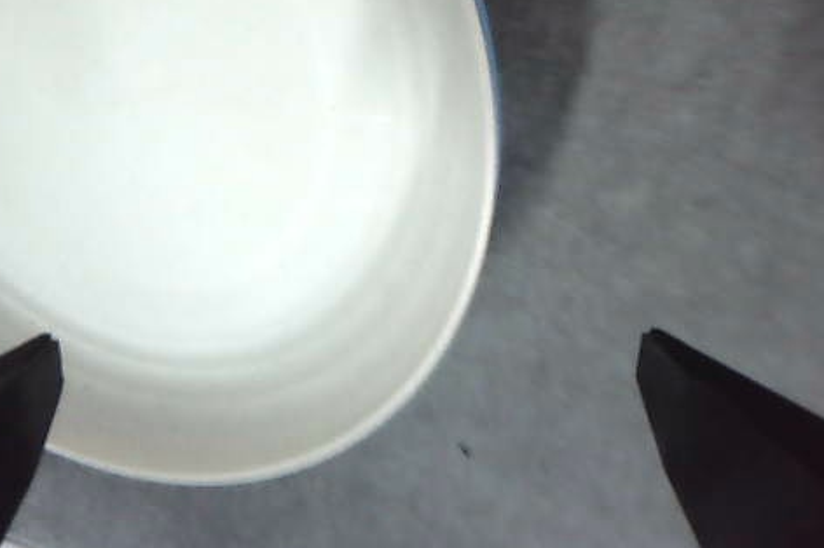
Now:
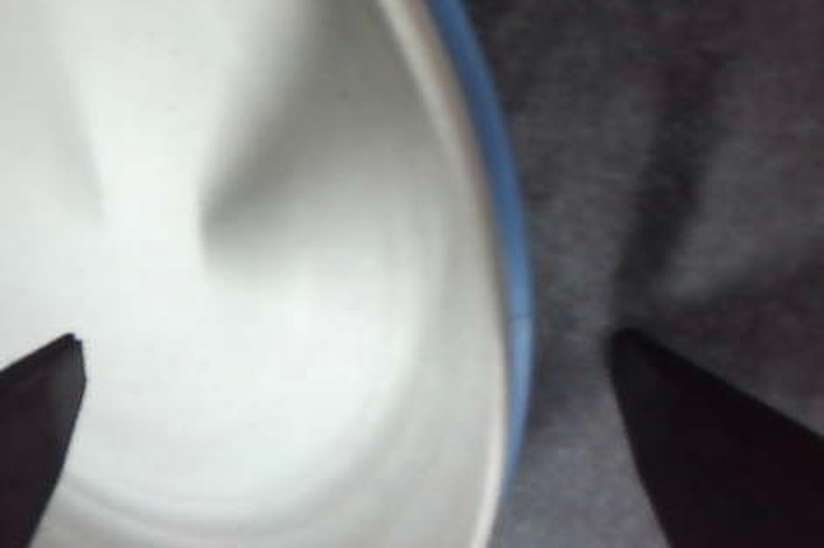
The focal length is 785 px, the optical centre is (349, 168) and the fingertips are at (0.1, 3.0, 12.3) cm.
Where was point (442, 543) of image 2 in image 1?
[433, 308]
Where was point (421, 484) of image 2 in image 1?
[417, 274]
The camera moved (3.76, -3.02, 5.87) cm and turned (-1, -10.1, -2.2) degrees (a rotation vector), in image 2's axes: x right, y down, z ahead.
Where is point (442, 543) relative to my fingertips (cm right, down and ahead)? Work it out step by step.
Match in image 1: (433, 308)
Lens distortion: small
Without the rotation = (433, 308) rotated by (1, 10.1, 2.2) degrees = (571, 304)
Parallax in y = 304 - 543 = -239 px
Pixels from centre = 304 - 168 = 136 px
Depth = (focal length × move down - pixels from centre × move ahead) / parallax = (785 × (-3.02) - 136 × 5.87) / (-239) = (-2370.7 - 798.32) / (-239) = -3169.02 / (-239) = 13.3 cm
Right of the camera = (x - centre x) × depth / focal length = (442 - 349) × 13.3 / 785 = 1.6 cm
Down from the camera = (y - centre y) × depth / focal length = (543 - 168) × 13.3 / 785 = 6.4 cm
From the fingertips = (right, down, depth) - fingertips = (1.6, 6.4, 13.3) - (0.1, 3.0, 12.3) = (1.5, 3.4, 1.0) cm
Between the fingers? no
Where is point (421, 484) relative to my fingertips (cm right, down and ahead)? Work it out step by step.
Match in image 1: (417, 274)
Lens distortion: small
Without the rotation = (417, 274) rotated by (1, 10.1, 2.2) degrees = (556, 268)
Parallax in y = 268 - 484 = -216 px
Pixels from centre = 268 - 168 = 100 px
Depth = (focal length × move down - pixels from centre × move ahead) / parallax = (785 × (-3.02) - 100 × 5.87) / (-216) = (-2370.7 - 587) / (-216) = -2957.7 / (-216) = 13.7 cm
Right of the camera = (x - centre x) × depth / focal length = (421 - 349) × 13.7 / 785 = 1.3 cm
Down from the camera = (y - centre y) × depth / focal length = (484 - 168) × 13.7 / 785 = 5.5 cm
From the fingertips = (right, down, depth) - fingertips = (1.3, 5.5, 13.7) - (0.1, 3.0, 12.3) = (1.2, 2.5, 1.4) cm
Between the fingers? no
